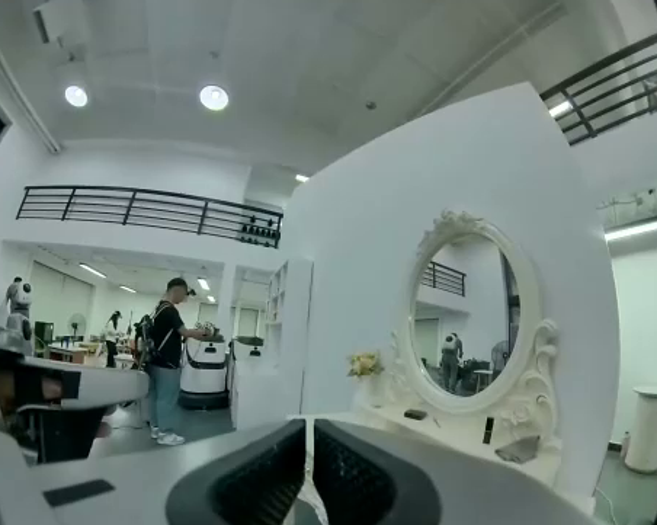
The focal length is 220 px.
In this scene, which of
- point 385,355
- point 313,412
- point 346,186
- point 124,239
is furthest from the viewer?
point 124,239

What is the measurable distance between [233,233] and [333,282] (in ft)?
10.692

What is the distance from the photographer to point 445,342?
0.728 m

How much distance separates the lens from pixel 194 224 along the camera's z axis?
3915mm

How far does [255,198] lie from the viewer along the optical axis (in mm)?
4983

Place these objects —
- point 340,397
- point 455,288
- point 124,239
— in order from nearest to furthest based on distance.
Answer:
point 455,288, point 340,397, point 124,239

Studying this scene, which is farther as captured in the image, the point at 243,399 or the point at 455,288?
the point at 243,399

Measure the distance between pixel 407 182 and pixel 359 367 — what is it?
0.982 metres

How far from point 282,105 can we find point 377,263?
474.3 centimetres

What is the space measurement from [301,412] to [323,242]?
1642 millimetres

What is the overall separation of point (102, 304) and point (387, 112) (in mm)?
8203

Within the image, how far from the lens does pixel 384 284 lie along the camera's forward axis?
1.163 m

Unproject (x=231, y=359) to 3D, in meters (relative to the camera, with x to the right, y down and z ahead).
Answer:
(-1.435, 1.412, 2.840)

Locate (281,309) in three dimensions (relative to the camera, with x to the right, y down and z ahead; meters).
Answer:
(-0.461, 0.449, 2.074)

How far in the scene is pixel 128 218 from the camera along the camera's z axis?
3.426 metres

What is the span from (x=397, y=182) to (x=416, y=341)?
874 millimetres

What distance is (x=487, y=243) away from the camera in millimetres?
676

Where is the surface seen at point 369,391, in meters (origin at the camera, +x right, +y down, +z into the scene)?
(0.208, 0.601, 0.916)

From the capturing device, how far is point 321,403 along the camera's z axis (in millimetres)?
1441

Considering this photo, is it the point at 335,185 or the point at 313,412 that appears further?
the point at 335,185

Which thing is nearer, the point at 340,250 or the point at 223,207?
the point at 340,250

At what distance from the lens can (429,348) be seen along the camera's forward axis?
2.552 feet

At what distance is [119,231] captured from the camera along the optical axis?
3.241m
